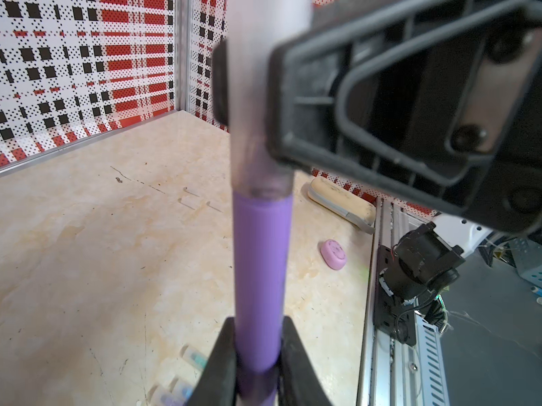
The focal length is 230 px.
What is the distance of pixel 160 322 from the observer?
1.024ft

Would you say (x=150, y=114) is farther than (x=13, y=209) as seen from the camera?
Yes

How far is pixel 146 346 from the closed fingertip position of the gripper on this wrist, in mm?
279

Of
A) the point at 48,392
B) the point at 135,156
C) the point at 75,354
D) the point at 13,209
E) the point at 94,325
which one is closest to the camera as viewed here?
the point at 48,392

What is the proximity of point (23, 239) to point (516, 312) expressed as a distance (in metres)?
0.948

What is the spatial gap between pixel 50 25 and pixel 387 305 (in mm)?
815

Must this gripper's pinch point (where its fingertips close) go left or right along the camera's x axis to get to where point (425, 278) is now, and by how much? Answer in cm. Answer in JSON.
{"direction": "right", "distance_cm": 24.8}

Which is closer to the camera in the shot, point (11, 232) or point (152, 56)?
point (11, 232)

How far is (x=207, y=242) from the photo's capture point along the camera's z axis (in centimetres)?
42.7

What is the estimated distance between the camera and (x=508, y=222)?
0.077 m

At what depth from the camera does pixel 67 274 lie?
12.49 inches

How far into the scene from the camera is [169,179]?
519 millimetres

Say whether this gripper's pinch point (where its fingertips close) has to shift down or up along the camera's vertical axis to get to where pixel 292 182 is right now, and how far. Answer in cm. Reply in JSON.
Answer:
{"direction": "up", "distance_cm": 5.3}

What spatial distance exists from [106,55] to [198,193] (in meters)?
0.400

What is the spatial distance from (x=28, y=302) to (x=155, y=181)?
0.283 m

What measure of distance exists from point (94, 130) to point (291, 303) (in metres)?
0.648

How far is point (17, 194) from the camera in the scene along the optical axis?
14.97 inches

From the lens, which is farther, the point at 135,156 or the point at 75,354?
the point at 135,156

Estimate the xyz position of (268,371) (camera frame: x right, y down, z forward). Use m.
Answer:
(-0.001, 0.045, 0.066)

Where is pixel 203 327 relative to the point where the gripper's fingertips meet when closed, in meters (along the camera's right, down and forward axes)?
(-0.092, 0.118, 0.229)

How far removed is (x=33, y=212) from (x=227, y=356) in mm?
500

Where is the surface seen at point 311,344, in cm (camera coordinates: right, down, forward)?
(6.0, 20.2, 35.4)

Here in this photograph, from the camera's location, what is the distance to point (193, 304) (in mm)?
342

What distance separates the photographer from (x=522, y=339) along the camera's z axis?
18.88 inches

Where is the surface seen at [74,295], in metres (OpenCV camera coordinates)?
(-0.275, 0.121, 0.302)

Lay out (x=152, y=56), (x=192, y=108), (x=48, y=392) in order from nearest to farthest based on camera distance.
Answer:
(x=48, y=392)
(x=152, y=56)
(x=192, y=108)

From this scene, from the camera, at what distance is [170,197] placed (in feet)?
1.579
